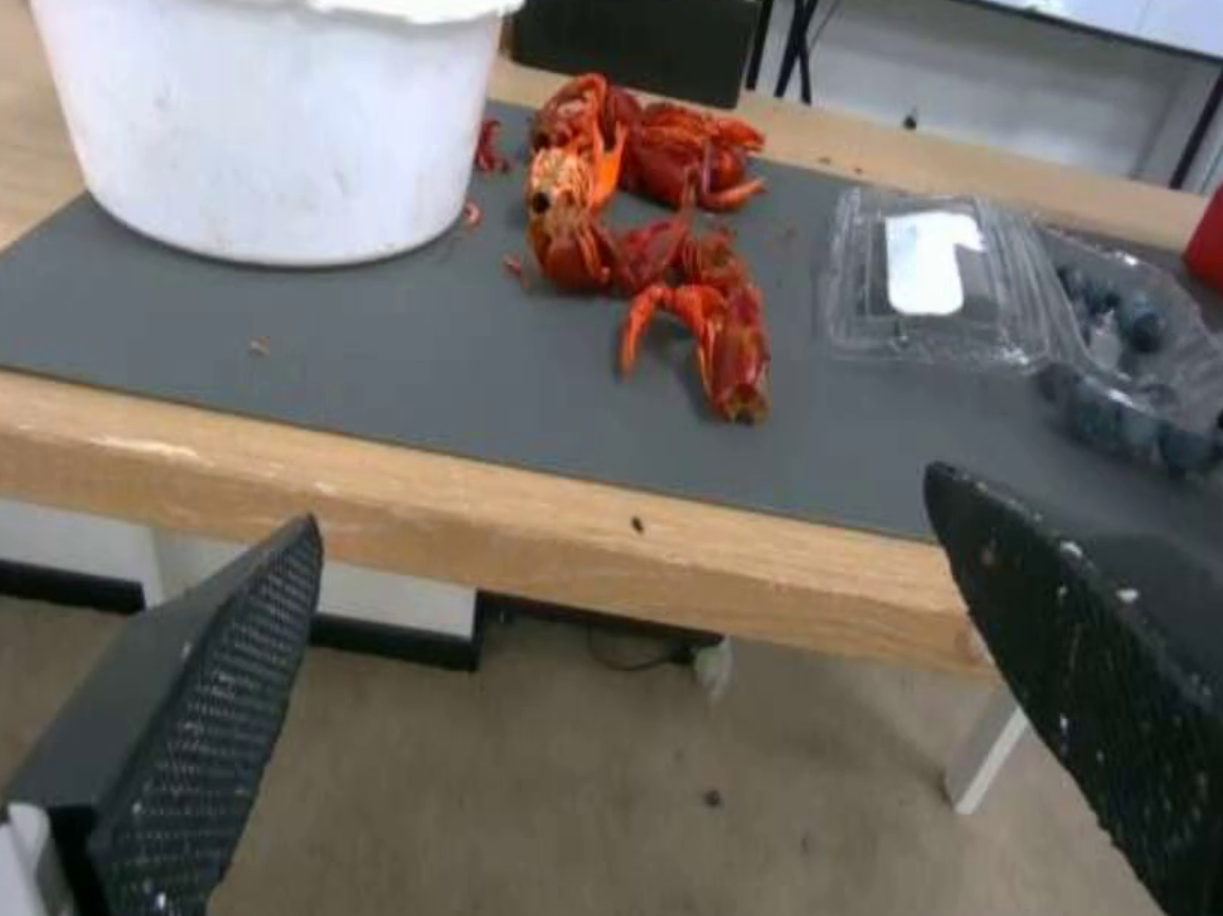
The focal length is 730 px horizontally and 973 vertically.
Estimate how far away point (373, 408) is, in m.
0.260
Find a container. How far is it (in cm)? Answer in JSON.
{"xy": [271, 67], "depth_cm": 27.0}
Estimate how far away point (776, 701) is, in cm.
126.2
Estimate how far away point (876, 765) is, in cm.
120.8
